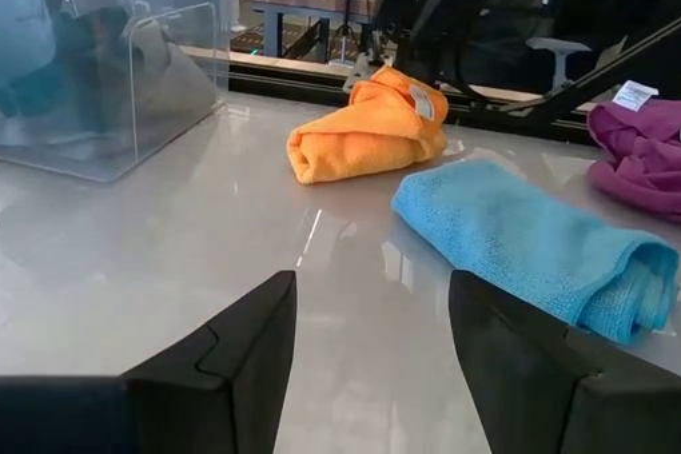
Based on the photo, the length of the orange towel is estimated at 14.0 cm.
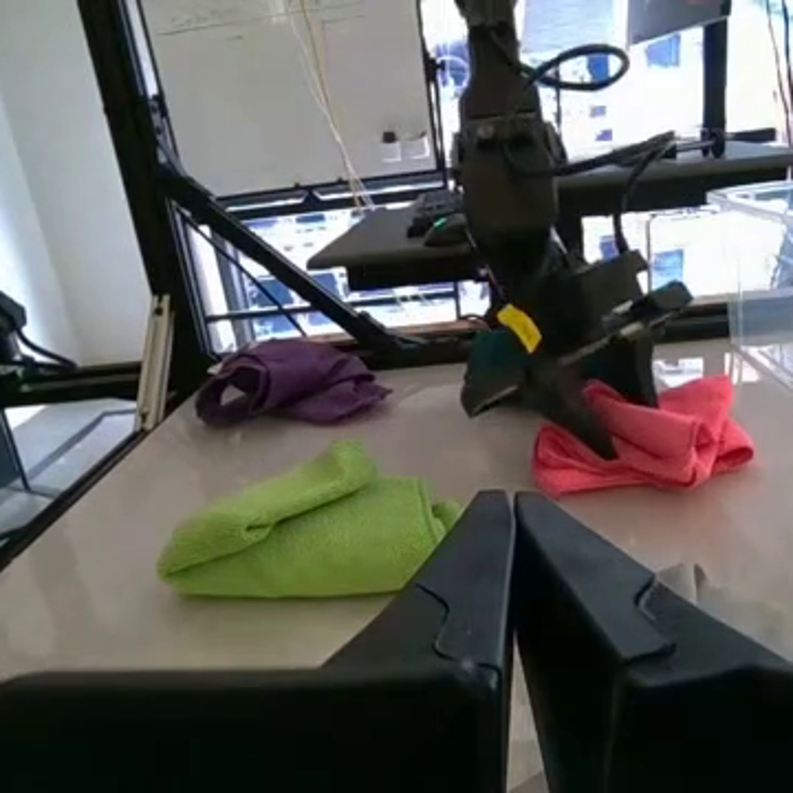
Based on the photo, the length of the purple towel at pixel 300,382 is estimated at 14.9 cm.
